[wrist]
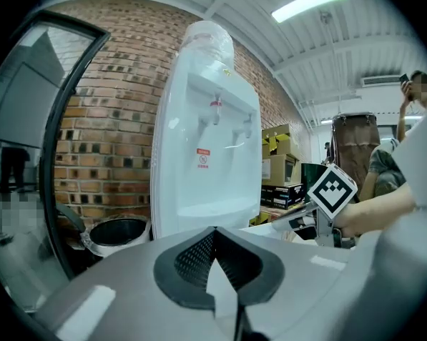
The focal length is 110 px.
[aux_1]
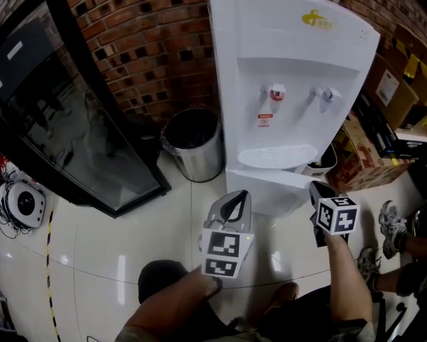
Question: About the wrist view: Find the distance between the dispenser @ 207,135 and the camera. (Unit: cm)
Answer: 24.7cm

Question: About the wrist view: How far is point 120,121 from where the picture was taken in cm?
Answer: 40.7cm

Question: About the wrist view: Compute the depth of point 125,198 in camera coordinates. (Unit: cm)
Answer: 42.6cm

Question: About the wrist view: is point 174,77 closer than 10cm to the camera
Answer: no

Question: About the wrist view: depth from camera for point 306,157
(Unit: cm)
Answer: 268.6cm

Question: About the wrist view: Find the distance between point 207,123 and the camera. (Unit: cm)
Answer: 24.7cm

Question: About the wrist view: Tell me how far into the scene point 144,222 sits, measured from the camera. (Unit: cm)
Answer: 39.8cm

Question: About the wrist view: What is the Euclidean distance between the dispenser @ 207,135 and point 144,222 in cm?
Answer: 45.5cm

